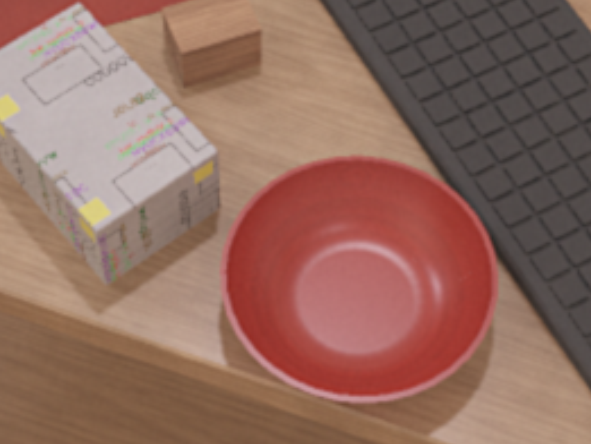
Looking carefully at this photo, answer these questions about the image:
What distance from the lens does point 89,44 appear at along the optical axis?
2.758ft

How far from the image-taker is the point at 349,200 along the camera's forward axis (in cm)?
84.6

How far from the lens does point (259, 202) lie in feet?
2.70

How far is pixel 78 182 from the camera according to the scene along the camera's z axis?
0.80m

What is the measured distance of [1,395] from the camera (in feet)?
5.70

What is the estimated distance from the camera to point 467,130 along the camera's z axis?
87.0 cm

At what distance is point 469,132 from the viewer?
869mm

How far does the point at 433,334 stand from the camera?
2.675 ft
